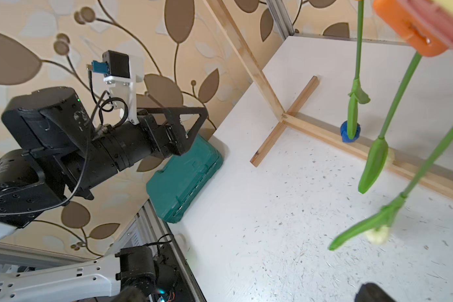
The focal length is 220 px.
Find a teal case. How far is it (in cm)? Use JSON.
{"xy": [174, 185], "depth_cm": 65.5}
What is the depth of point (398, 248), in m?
0.348
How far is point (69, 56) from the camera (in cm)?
50.4
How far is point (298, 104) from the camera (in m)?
0.575
